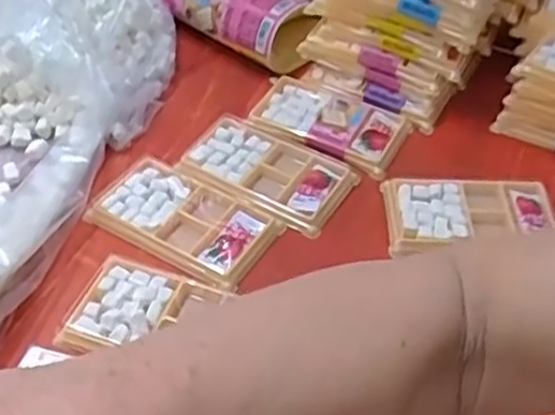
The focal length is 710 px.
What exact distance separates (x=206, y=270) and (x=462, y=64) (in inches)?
12.16

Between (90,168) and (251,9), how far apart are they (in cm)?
23.0

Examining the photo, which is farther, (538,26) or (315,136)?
(538,26)

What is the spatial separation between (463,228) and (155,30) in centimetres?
35.5

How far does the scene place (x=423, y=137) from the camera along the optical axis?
26.09 inches

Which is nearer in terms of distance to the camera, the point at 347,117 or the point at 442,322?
the point at 442,322

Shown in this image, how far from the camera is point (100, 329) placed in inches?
18.99

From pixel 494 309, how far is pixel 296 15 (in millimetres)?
470

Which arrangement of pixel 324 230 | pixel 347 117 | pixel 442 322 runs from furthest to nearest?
pixel 347 117, pixel 324 230, pixel 442 322

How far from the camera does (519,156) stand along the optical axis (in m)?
0.655

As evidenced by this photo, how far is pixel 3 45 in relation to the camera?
0.626 meters

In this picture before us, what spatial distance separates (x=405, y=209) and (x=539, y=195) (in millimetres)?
117

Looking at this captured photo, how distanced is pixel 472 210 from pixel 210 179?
21.5 cm

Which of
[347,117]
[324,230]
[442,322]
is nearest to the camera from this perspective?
[442,322]

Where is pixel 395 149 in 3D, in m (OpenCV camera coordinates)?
(0.109, -0.054, 0.658)

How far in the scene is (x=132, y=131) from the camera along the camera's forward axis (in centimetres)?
61.6

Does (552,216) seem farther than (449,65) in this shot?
No

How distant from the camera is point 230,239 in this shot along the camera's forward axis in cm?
53.8

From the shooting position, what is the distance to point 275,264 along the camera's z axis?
55.8 centimetres

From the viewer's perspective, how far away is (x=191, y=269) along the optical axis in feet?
1.748

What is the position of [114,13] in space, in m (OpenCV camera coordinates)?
(-0.153, -0.182, 0.680)

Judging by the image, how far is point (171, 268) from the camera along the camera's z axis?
1.772 ft

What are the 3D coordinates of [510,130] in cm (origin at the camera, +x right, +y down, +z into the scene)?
(21.9, -7.3, 66.5)
